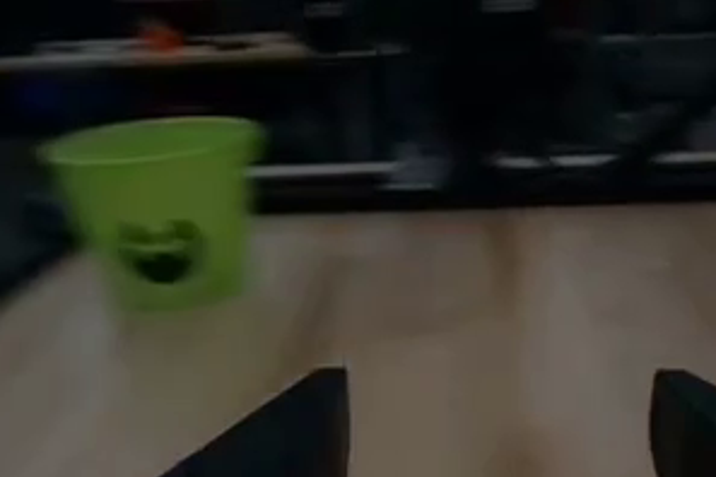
Operator: Does the lime green bucket fit in 0.076 meters of space side to side?
Robot: No.
Operator: What's the camera depth reading for the lime green bucket? In m, please.
Robot: 0.535 meters.
